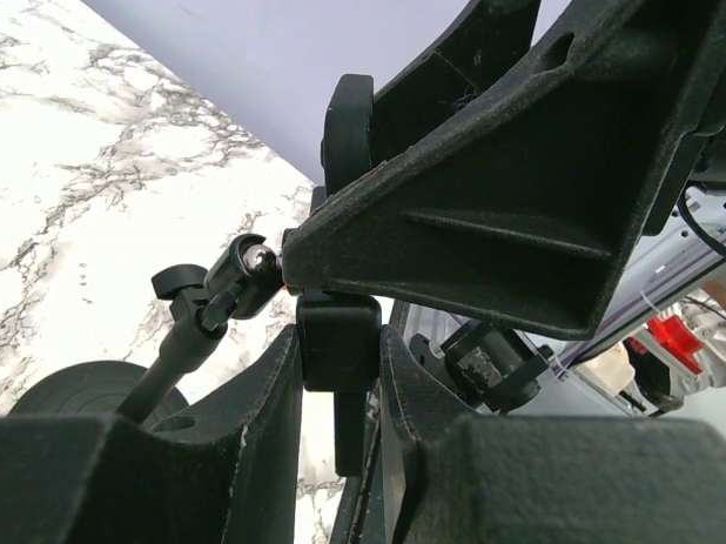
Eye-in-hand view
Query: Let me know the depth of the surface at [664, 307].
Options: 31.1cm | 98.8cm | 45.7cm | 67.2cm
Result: 67.2cm
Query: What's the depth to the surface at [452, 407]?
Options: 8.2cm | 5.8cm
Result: 8.2cm
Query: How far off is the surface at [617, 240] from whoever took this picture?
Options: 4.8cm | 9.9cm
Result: 9.9cm
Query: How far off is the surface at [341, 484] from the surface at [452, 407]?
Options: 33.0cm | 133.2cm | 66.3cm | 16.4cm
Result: 33.0cm
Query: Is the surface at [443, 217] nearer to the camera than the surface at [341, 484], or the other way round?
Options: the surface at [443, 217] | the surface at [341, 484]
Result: the surface at [443, 217]
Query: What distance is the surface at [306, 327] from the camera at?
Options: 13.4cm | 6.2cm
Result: 13.4cm
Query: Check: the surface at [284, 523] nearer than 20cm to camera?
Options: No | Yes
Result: Yes
